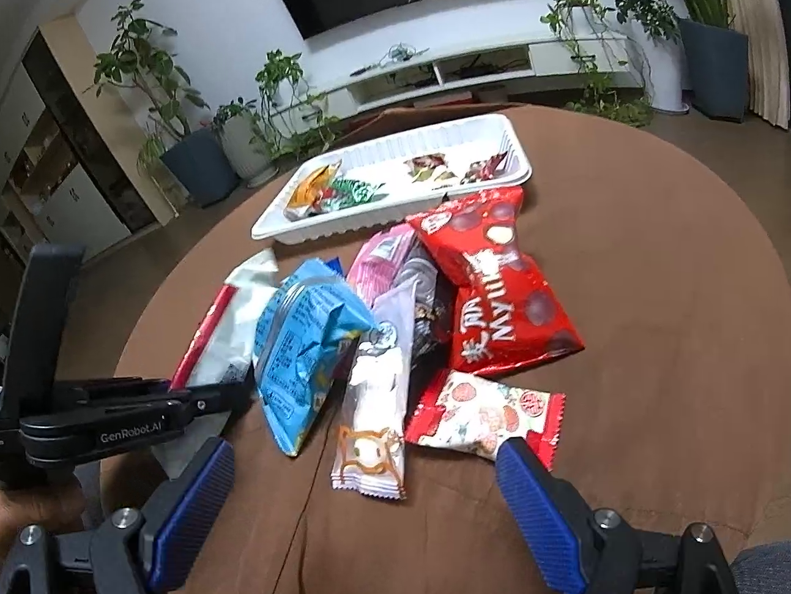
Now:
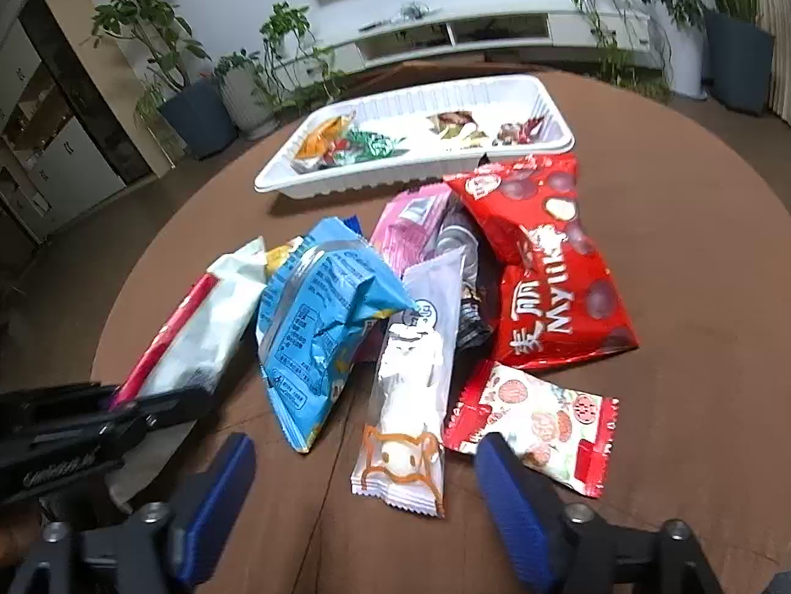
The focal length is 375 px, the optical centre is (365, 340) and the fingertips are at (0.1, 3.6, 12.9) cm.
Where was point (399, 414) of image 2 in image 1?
[367, 415]
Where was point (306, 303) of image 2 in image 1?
[290, 330]
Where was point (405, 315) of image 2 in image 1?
[371, 334]
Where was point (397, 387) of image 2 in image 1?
[365, 393]
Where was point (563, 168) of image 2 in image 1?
[506, 199]
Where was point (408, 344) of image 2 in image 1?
[375, 358]
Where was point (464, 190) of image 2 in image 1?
[420, 227]
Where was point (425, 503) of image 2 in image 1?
[390, 488]
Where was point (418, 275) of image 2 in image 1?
[383, 302]
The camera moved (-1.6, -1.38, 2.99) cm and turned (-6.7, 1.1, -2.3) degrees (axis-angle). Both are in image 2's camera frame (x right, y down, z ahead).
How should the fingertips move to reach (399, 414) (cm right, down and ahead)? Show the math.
In image 1: (367, 415)
Lens distortion: small
Without the rotation = (367, 415) rotated by (6.7, -1.1, 2.3) degrees = (358, 370)
Shift in y = 370 - 414 = -44 px
Pixels from centre = 370 - 340 = 30 px
Depth = (focal length * move down - pixels from centre * move ahead) / shift = (375 * (-1.38) - 30 * 2.99) / (-44) = (-517.5 - 89.7) / (-44) = -607.2 / (-44) = 13.8 cm
Right of the camera = (x - centre x) * depth / focal length = (399 - 365) * 13.8 / 375 = 1.3 cm
Down from the camera = (y - centre y) * depth / focal length = (414 - 340) * 13.8 / 375 = 2.7 cm
Offset = (right, down, depth) - fingertips = (1.3, 2.7, 13.8) - (0.1, 3.6, 12.9) = (1.2, -0.9, 0.9) cm
Between the fingers? maybe
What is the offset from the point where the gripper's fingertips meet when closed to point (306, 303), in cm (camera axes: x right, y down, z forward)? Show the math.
In image 1: (290, 330)
Lens distortion: small
Without the rotation = (290, 330) rotated by (6.7, -1.1, 2.3) degrees = (283, 282)
Shift in x = 283 - 306 = -23 px
Pixels from centre = 283 - 365 = -82 px
Depth = (focal length * move right - pixels from centre * move ahead) / shift = (375 * (-1.6) - (-82) * 2.99) / (-23) = (-600 - (-245.18)) / (-23) = -354.82 / (-23) = 15.4 cm
Right of the camera = (x - centre x) * depth / focal length = (306 - 365) * 15.4 / 375 = -2.4 cm
Down from the camera = (y - centre y) * depth / focal length = (303 - 340) * 15.4 / 375 = -1.5 cm
Offset = (right, down, depth) - fingertips = (-2.4, -1.5, 15.4) - (0.1, 3.6, 12.9) = (-2.5, -5.1, 2.5) cm
Between the fingers? no
